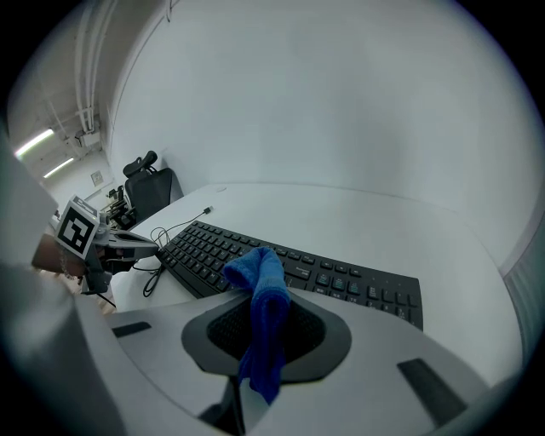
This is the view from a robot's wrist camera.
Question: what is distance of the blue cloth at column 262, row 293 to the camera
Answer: 7.5 cm.

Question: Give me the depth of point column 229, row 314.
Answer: 6.2 cm.

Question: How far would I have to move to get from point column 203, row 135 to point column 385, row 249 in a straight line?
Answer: 79.7 cm.

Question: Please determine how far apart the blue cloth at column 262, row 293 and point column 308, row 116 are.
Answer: 47.2 cm.

